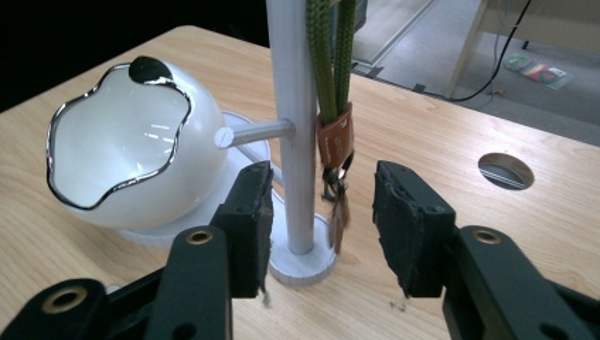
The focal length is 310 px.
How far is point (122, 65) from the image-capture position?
249 millimetres

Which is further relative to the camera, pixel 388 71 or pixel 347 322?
pixel 388 71

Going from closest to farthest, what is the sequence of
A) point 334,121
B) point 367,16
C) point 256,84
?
point 334,121 < point 256,84 < point 367,16

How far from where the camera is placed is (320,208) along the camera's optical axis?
0.274 metres

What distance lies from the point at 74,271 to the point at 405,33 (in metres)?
2.080

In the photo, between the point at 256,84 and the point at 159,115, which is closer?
the point at 159,115

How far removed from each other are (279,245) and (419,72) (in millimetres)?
1607

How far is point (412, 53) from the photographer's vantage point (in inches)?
68.32

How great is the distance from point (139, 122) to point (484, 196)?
12.67 inches

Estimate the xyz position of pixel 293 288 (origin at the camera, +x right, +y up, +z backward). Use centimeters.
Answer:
(-0.4, -8.8, -22.9)

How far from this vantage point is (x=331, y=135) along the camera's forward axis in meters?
0.138

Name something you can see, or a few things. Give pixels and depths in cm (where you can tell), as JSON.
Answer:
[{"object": "short peg", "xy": [255, 132]}, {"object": "pole", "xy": [290, 128], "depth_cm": 13.7}, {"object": "green lanyard", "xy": [329, 57], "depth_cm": 11.1}]

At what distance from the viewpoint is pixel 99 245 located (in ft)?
0.844

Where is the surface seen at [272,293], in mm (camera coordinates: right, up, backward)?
(-20, -92, -227)

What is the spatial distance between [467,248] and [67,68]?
50.38 inches

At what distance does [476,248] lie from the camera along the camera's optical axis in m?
0.064

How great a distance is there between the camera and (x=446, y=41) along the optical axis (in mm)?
1812

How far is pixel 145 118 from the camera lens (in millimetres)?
277
